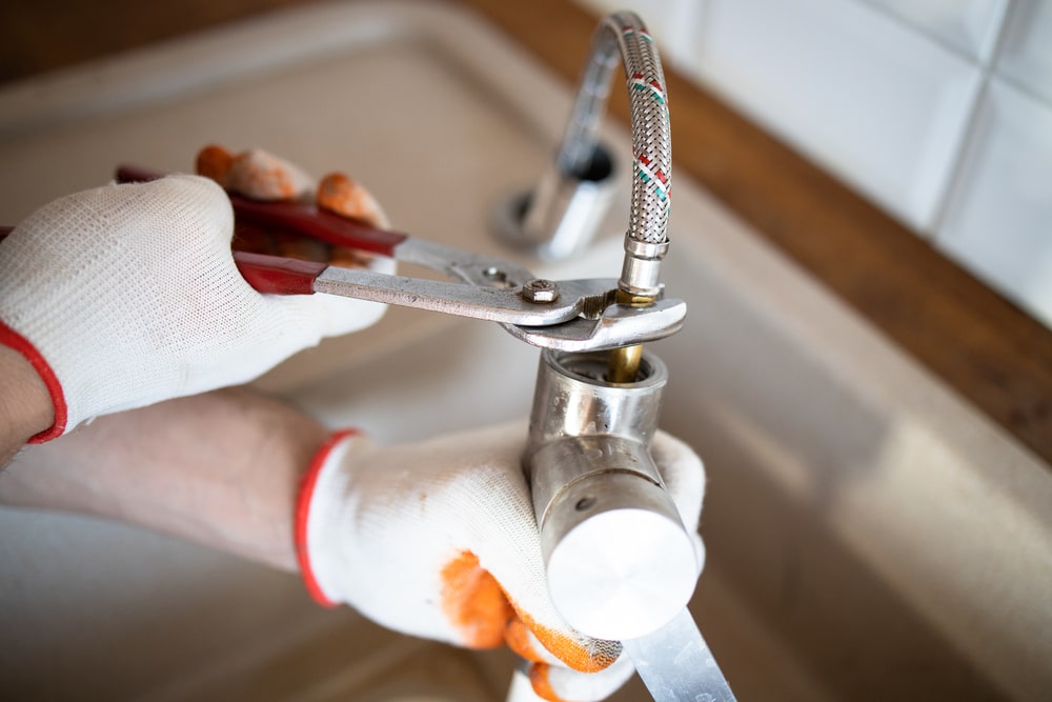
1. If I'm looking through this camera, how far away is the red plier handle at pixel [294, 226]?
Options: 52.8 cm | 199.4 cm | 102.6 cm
52.8 cm
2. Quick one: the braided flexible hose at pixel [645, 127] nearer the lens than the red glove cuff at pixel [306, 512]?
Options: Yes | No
Yes
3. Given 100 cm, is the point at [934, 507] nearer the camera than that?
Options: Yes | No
Yes
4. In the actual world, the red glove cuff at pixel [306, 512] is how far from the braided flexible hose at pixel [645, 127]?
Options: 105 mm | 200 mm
200 mm
